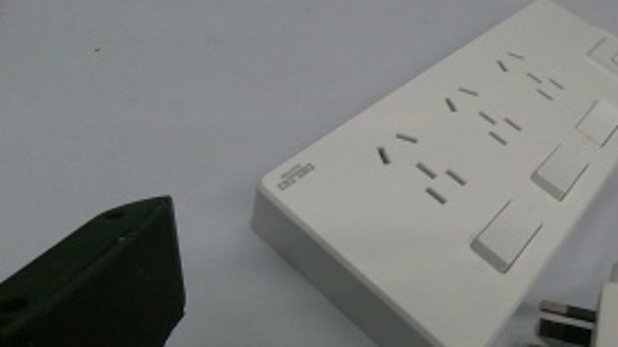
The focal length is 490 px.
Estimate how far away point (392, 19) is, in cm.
26.8
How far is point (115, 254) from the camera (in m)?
0.072
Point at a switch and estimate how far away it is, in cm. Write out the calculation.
Position in the image: (509, 233)
Edges: (493, 220), (525, 247)
Span in pixels = sqrt((525 - 493)^2 + (247 - 220)^2) = 42 px
True span: about 1.4 cm
Depth = focal length * true span / span in pixels = 490 * 1.4 / 42 = 16.3 cm
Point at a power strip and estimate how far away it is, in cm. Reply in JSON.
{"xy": [422, 209], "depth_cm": 16.1}
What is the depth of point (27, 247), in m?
0.147
